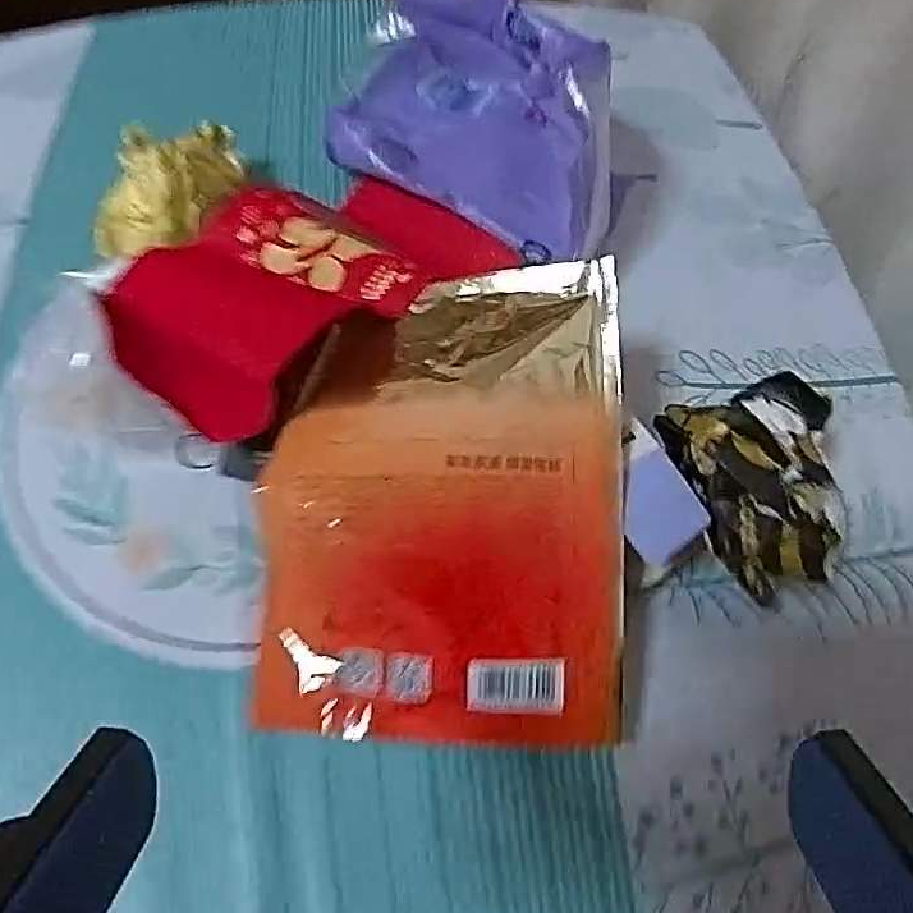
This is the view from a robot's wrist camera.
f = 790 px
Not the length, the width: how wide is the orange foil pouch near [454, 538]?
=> Approx. 11.2 cm.
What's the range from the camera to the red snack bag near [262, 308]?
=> Approx. 24.3 cm.
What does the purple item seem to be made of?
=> It seems to be made of thin, crinkled plastic.
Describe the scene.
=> Several crumpled wrappers and packets lie on a table with a teal and pale leafy covering. An orange pouch sits in the middle, with red, yellow and purple items behind it and a dark patterned wrapper to the right. Two dark gripper tips show at the lower corners.
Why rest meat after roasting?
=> To help it keep its juices
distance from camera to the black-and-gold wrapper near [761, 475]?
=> Approx. 24.4 cm.
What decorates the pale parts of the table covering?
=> They have a printed pattern of leaves and sprigs.
